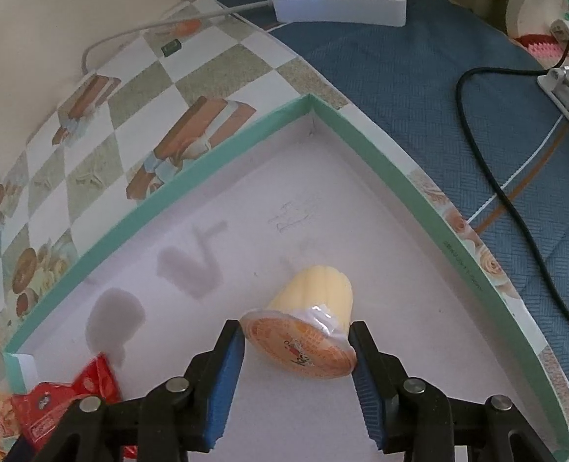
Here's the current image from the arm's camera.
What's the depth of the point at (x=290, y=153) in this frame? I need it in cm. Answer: Roughly 17.1 cm.
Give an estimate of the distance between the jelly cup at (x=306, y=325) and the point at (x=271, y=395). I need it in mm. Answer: It comes to 63 mm.
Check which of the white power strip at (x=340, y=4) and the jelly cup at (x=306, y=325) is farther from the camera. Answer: It would be the white power strip.
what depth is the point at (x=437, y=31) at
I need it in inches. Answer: Somewhere near 7.5 in.
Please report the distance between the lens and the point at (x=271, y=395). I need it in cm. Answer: Roughly 12.9 cm from the viewpoint.
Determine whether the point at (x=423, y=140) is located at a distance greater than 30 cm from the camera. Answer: No.
